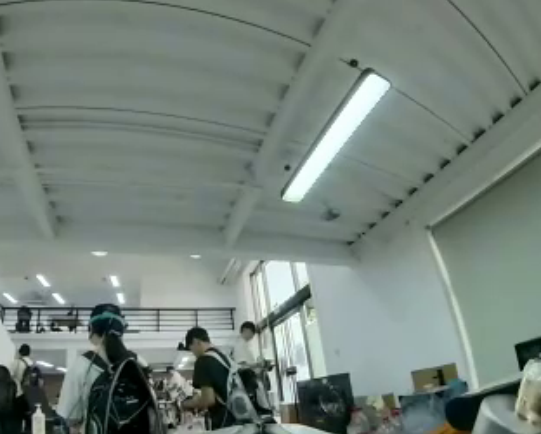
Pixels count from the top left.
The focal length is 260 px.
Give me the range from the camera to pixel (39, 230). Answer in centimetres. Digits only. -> 208.2
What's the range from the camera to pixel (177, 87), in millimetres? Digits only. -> 1606
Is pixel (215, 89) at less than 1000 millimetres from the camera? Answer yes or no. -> no
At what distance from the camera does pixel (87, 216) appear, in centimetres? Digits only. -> 232.3
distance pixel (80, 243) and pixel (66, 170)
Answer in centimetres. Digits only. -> 81.5
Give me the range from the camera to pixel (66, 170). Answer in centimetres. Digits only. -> 179.1
